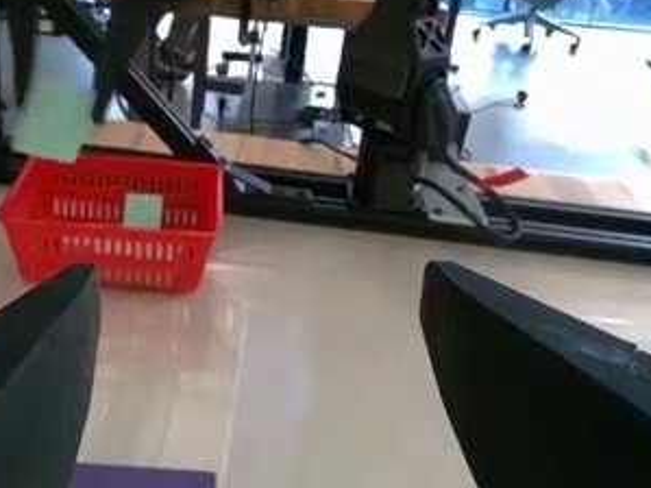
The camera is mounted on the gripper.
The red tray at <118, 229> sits 46 cm from the camera.
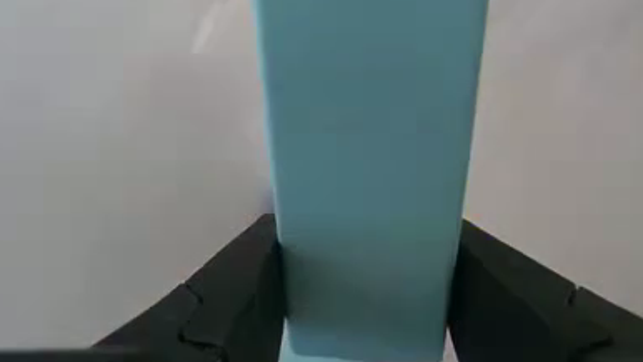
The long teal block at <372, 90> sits 8 cm from the camera.
